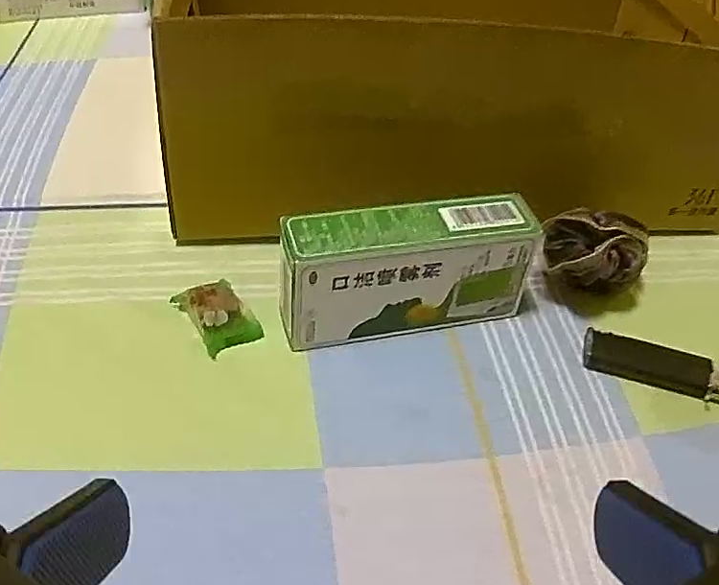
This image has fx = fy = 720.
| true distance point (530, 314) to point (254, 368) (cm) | 14.2 |
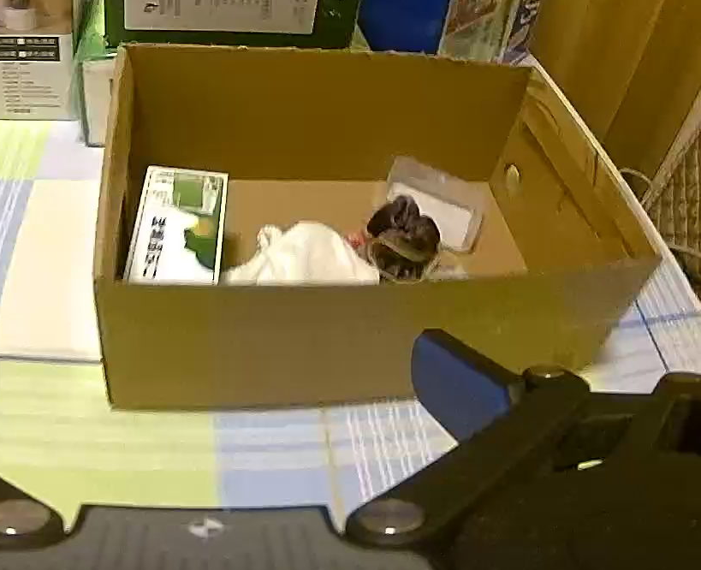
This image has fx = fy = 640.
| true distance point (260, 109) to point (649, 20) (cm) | 71.9 |
